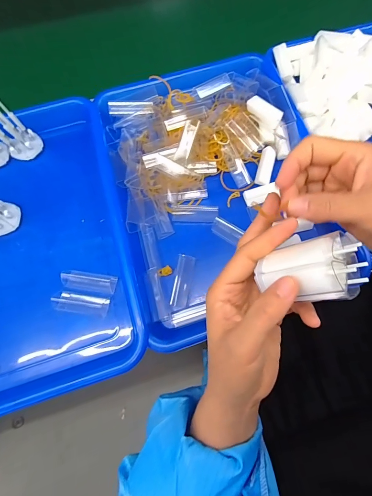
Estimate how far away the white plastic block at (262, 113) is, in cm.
35.8
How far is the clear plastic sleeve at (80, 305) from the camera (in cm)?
30.1
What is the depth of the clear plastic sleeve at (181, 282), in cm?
31.9
